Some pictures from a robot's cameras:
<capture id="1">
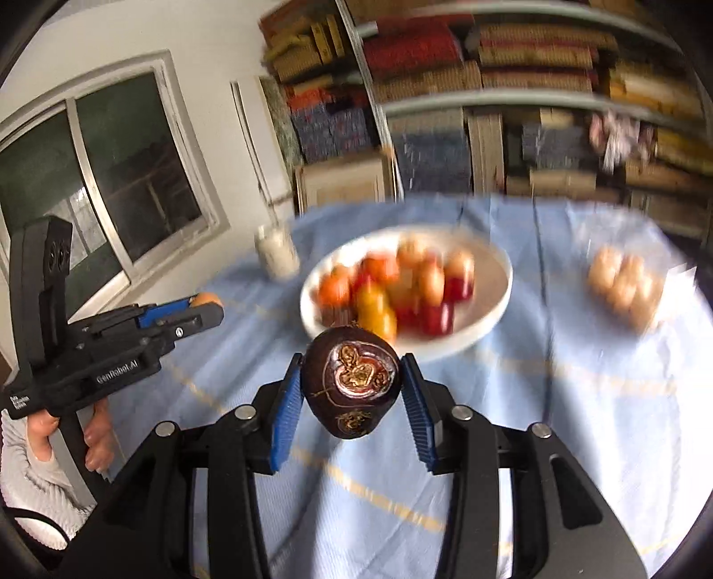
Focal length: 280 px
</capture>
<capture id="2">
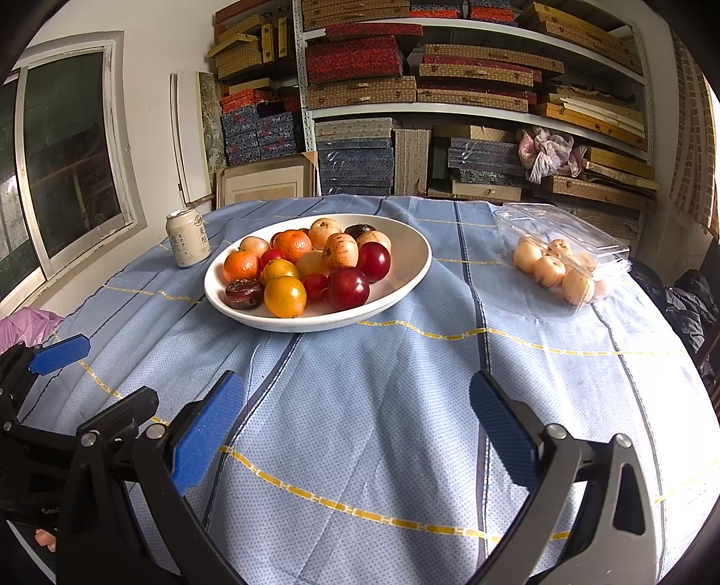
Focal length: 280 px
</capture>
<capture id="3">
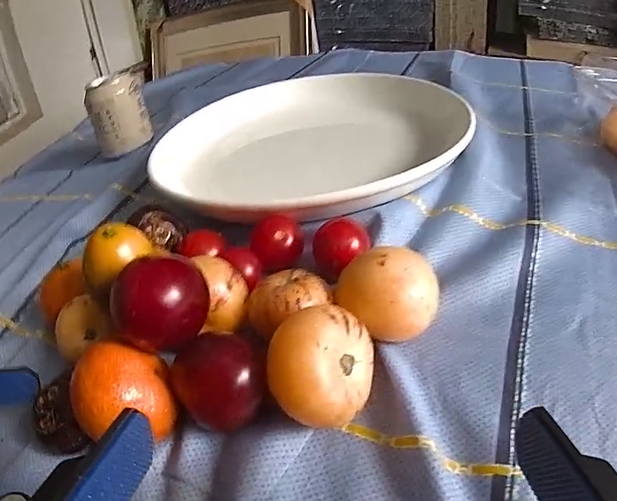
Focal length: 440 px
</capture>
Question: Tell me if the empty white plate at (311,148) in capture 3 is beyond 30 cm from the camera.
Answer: Yes

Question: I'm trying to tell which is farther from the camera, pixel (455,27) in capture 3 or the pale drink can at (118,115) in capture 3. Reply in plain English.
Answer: I'd go with pixel (455,27) in capture 3.

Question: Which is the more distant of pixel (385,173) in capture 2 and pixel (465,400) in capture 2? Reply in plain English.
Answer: Pixel (385,173) in capture 2 sits farther back.

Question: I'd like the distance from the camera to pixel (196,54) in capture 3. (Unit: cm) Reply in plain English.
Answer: Its depth is about 148.2 cm.

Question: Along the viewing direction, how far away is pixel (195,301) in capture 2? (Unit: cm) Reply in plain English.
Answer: Somewhere near 31.1 cm.

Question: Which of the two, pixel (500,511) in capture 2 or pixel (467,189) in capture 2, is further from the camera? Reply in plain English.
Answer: Pixel (467,189) in capture 2 is further away.

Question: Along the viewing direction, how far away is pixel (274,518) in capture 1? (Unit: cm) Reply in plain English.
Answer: It's 15.4 cm away.

